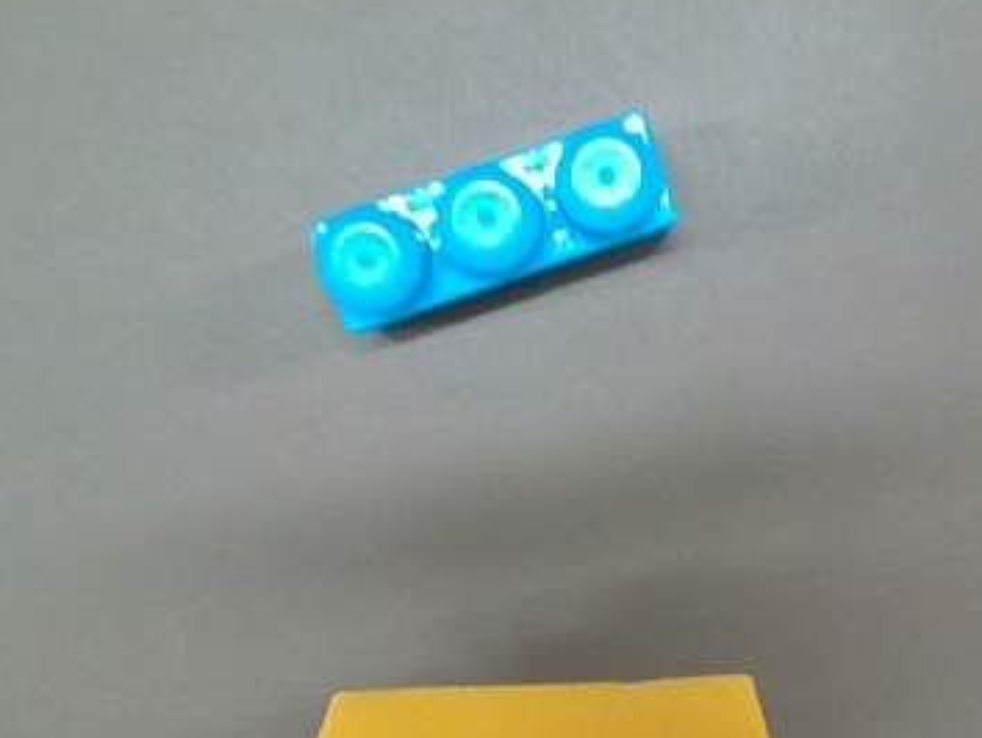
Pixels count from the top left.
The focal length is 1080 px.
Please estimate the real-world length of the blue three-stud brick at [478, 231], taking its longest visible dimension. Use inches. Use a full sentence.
Based on the photo, the length of the blue three-stud brick at [478, 231] is estimated at 3 in.
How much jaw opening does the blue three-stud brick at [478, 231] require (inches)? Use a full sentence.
To fit around the blue three-stud brick at [478, 231], the fingers should spread 1 in.
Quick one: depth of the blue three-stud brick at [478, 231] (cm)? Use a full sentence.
From where the picture was taken, the blue three-stud brick at [478, 231] is about 27 cm away.
